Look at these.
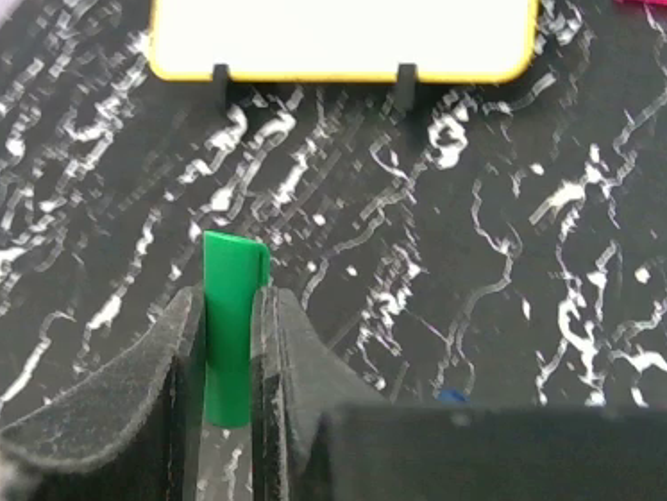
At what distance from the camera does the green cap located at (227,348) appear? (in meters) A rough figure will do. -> 0.15
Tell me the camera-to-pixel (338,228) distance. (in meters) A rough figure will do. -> 0.45
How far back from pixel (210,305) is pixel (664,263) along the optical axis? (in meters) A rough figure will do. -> 0.23
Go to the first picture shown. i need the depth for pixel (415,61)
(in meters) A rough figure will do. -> 0.46
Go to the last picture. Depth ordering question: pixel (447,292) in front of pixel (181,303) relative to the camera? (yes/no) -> no
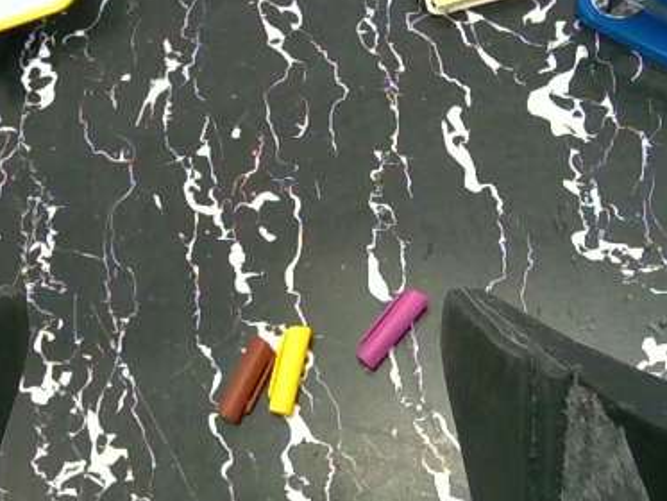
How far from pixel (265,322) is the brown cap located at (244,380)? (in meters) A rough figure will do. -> 0.03
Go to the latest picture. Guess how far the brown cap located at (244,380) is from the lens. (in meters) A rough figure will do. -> 0.33
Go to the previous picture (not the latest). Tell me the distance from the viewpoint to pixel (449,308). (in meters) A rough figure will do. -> 0.39
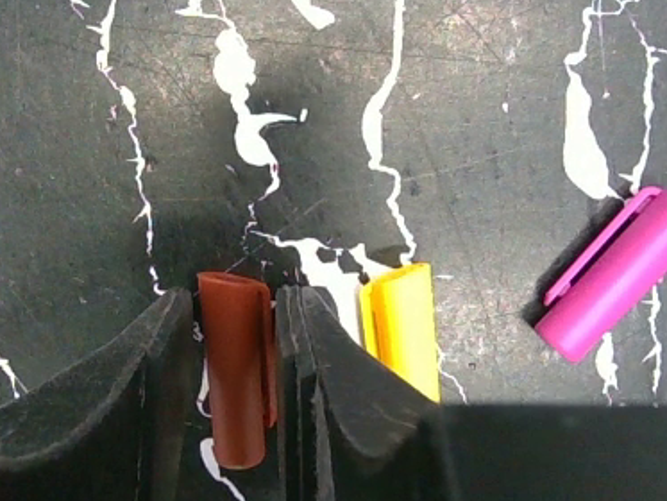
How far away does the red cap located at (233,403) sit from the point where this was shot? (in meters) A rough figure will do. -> 0.15
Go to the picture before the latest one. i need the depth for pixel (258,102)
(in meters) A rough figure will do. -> 0.40
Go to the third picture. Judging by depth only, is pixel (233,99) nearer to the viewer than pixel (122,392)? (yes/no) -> no
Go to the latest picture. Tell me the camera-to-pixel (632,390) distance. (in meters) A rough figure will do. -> 0.16
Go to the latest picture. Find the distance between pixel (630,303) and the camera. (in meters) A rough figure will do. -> 0.15
